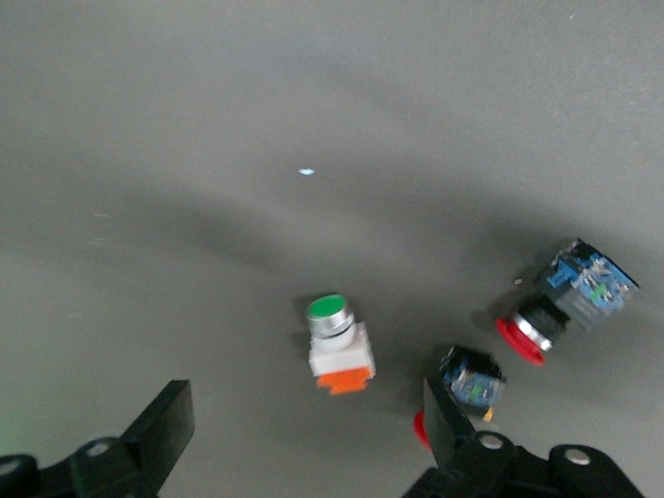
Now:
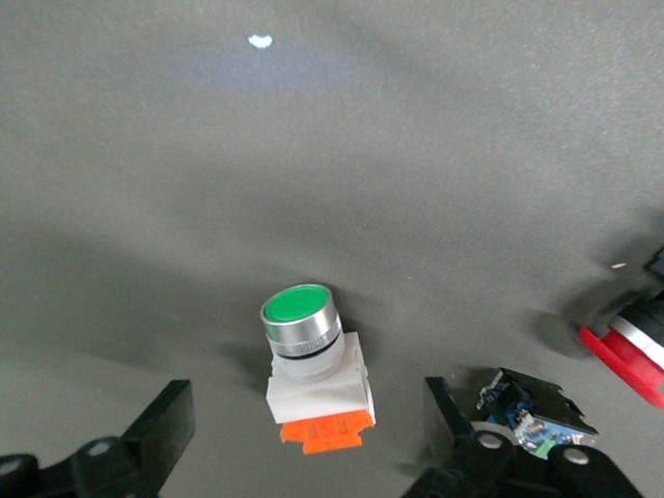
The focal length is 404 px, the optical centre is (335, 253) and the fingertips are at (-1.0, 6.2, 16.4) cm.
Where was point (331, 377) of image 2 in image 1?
[347, 348]
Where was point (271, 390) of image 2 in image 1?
[311, 357]
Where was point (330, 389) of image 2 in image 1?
[346, 355]
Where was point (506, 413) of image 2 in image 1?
[454, 370]
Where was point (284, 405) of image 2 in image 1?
[319, 365]
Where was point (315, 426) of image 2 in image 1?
[337, 378]
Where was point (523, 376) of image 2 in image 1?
[467, 349]
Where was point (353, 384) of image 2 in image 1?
[361, 352]
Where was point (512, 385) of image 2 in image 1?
[458, 354]
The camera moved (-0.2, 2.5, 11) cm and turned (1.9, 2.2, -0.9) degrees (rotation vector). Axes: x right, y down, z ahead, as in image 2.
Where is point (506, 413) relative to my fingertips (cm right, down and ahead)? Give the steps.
Same point in image 1: (454, 370)
Lens distortion: small
Without the rotation = (454, 370) rotated by (-1.9, -2.2, 0.9) degrees = (436, 385)
Disparity in x = 436 − 506 = -70 px
Pixels from centre = 436 − 335 = 101 px
Depth = (focal length × move right − pixels from centre × move ahead) / disparity = (404 × (-0.2) − 101 × 11) / (-70) = (-80.8 − 1111) / (-70) = -1191.8 / (-70) = 17.0 cm
Right of the camera = (x − centre x) × depth / focal length = (506 − 335) × 17.0 / 404 = 7.2 cm
Down from the camera = (y − centre y) × depth / focal length = (413 − 253) × 17.0 / 404 = 6.7 cm
Offset = (right, down, depth) − fingertips = (7.2, 6.7, 17.0) − (-1.0, 6.2, 16.4) = (8.2, 0.5, 0.6) cm
Between the fingers? no
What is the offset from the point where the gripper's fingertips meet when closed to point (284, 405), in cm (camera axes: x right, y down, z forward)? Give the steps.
Same point in image 1: (319, 365)
Lens distortion: small
Without the rotation = (319, 365) rotated by (-1.9, -2.2, 0.9) degrees = (301, 379)
Disparity in y = 379 − 405 = -26 px
Pixels from centre = 379 − 253 = 126 px
Depth = (focal length × move down − pixels from centre × move ahead) / disparity = (404 × 2.5 − 126 × 11) / (-26) = (1010 − 1386) / (-26) = -376 / (-26) = 14.5 cm
Right of the camera = (x − centre x) × depth / focal length = (284 − 335) × 14.5 / 404 = -1.8 cm
Down from the camera = (y − centre y) × depth / focal length = (405 − 253) × 14.5 / 404 = 5.5 cm
Offset = (right, down, depth) − fingertips = (-1.8, 5.5, 14.5) − (-1.0, 6.2, 16.4) = (-0.8, -0.7, -1.9) cm
Between the fingers? yes
